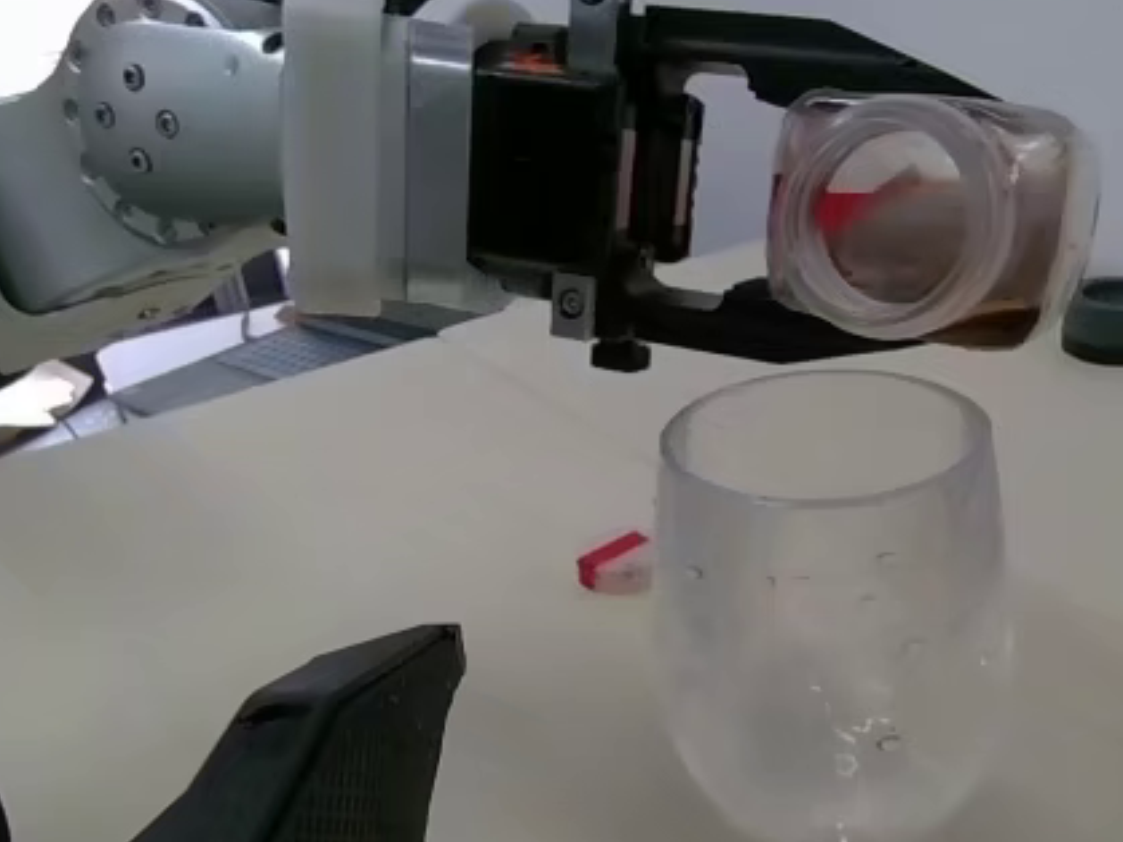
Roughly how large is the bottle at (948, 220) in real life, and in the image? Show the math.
Physical size ~ 5.8 cm
Edge pixels: (773, 205), (1091, 233)
Size in pixels = sqrt((1091 - 773)**2 + (233 - 205)**2) = 319 px
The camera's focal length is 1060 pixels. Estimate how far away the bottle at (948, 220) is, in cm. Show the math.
Distance = focal length * physical size / size in pixels = 1060 * 5.8 / 319 = 19.3 cm
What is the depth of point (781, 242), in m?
0.195
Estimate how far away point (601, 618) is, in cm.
45.0
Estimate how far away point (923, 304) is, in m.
0.193
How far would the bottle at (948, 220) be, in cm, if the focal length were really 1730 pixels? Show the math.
Distance = focal length * physical size / size in pixels = 1730 * 5.8 / 319 = 31.5 cm
